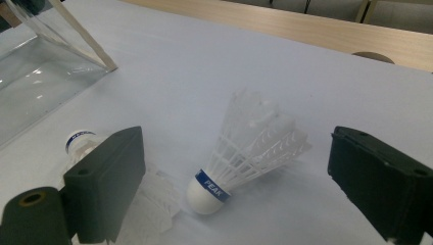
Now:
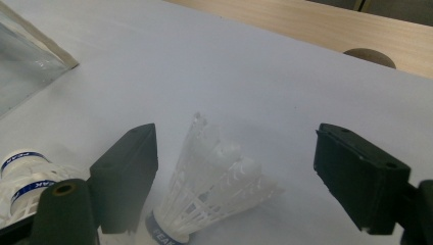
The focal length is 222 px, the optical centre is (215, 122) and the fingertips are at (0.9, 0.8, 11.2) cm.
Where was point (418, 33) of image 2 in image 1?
[413, 38]
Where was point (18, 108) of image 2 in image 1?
[68, 103]
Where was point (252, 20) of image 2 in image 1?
[266, 31]
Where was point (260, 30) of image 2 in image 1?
[275, 37]
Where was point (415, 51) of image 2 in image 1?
[411, 52]
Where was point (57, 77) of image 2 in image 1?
[99, 78]
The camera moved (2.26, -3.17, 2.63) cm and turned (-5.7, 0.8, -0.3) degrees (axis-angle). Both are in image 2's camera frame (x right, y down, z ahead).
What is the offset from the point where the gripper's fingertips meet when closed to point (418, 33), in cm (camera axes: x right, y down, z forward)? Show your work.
Match in image 1: (413, 38)
Lens distortion: small
Without the rotation = (413, 38) rotated by (5.7, -0.8, 0.3) degrees = (416, 14)
Shift in y = 14 − 33 = -19 px
Pixels from centre = 14 − 122 = -108 px
Depth = (focal length × move down − pixels from centre × move ahead) / shift = (222 × (-3.17) − (-108) × 2.63) / (-19) = (-703.74 − (-284.04)) / (-19) = -419.7 / (-19) = 22.1 cm
Right of the camera ≈ 20.3 cm
Down from the camera ≈ -9.0 cm
Offset = (right, down, depth) − fingertips = (20.3, -9.0, 22.1) − (0.9, 0.8, 11.2) = (19.4, -9.8, 10.9) cm
If I closed now, would that point be between the fingertips? no
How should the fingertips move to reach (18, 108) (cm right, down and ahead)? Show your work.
Match in image 1: (68, 103)
Lens distortion: small
Without the rotation = (68, 103) rotated by (5.7, -0.8, 0.3) degrees = (62, 79)
Shift in x = 62 − 18 = 44 px
Pixels from centre = 62 − 215 = -153 px
Depth = (focal length × move right − pixels from centre × move ahead) / shift = (222 × 2.26 − (-153) × 2.63) / 44 = (501.72 − (-402.39)) / 44 = 904.11 / 44 = 20.5 cm
Right of the camera ≈ -18.4 cm
Down from the camera ≈ -1.3 cm
Offset = (right, down, depth) − fingertips = (-18.4, -1.3, 20.5) − (0.9, 0.8, 11.2) = (-19.3, -2.1, 9.3) cm
If I closed now, would that point be between the fingertips? no
